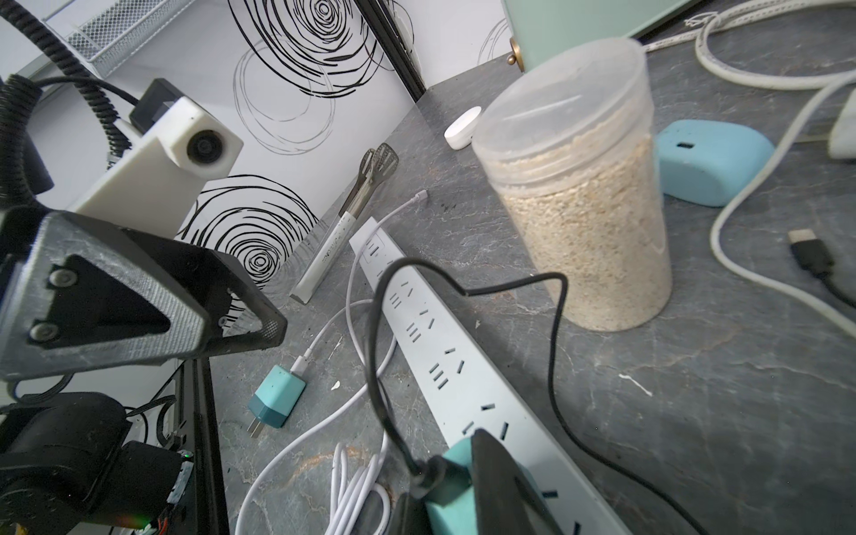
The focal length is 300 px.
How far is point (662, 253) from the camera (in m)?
0.15
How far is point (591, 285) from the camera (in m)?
0.15
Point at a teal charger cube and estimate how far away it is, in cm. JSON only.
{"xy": [274, 398], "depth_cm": 29.4}
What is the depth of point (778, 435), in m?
0.12
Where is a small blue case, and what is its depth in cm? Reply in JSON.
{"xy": [714, 154], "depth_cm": 17.0}
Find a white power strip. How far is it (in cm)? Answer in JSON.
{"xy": [471, 398], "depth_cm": 16.0}
